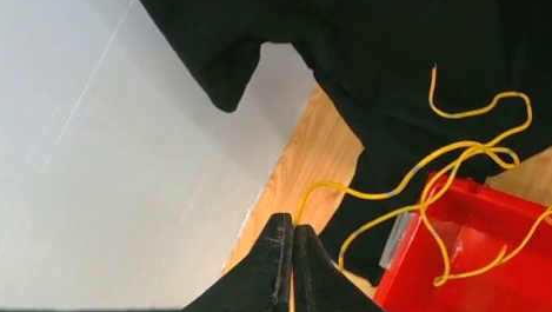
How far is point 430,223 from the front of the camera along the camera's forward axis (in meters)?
0.375

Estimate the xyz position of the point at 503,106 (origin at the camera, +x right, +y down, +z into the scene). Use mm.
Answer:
(183, -40, 401)

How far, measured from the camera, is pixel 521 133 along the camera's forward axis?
0.409 m

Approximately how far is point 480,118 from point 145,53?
0.908 feet

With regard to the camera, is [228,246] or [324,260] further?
[228,246]

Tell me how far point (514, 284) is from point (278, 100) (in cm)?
29.3

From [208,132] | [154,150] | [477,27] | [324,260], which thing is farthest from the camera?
[208,132]

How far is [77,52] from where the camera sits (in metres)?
0.391

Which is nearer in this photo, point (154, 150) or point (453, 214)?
point (453, 214)

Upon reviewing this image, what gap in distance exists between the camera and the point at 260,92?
528mm

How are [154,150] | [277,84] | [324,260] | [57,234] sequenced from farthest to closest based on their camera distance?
[277,84], [154,150], [57,234], [324,260]

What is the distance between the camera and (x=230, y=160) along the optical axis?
0.527m

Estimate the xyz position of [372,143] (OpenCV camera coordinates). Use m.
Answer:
(0.074, -0.010, 0.388)

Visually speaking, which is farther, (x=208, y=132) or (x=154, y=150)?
(x=208, y=132)

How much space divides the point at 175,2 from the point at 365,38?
0.432 ft

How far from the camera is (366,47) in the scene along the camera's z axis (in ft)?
1.168

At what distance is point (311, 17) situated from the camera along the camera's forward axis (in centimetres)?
33.3

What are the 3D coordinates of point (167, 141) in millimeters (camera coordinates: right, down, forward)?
(-98, -13, 468)

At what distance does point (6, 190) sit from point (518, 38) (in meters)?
0.424

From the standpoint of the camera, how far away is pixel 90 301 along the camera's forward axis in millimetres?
461

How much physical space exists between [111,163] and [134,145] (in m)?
0.025

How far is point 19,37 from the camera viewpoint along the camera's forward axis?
36.1cm

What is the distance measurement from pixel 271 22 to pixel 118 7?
0.148 m
